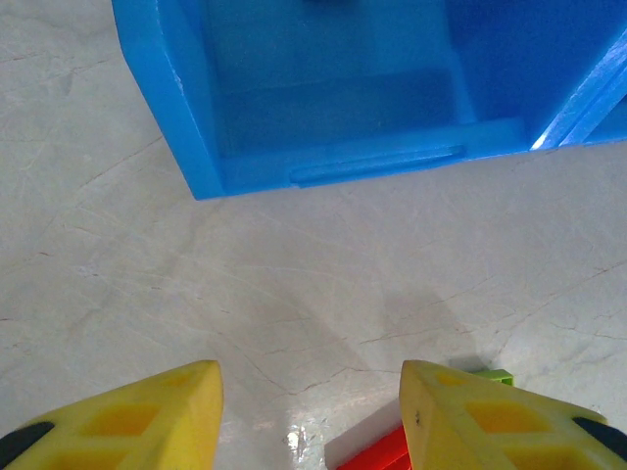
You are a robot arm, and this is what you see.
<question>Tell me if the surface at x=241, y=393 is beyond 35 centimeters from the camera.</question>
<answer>No.</answer>
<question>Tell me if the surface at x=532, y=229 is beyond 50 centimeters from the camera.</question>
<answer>No.</answer>
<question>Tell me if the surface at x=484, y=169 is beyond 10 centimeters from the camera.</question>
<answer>Yes.</answer>
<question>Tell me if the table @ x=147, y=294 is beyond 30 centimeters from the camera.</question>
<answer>No.</answer>
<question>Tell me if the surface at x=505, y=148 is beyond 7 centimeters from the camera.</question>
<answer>Yes.</answer>
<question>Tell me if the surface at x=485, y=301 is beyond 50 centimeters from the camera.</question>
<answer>No.</answer>
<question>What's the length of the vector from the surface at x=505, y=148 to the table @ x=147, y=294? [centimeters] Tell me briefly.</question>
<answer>Taking depth into account, the surface at x=505, y=148 and the table @ x=147, y=294 are 18.9 centimeters apart.</answer>
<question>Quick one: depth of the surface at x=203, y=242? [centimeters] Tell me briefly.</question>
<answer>The z-distance from the camera to the surface at x=203, y=242 is 20.7 centimeters.</answer>
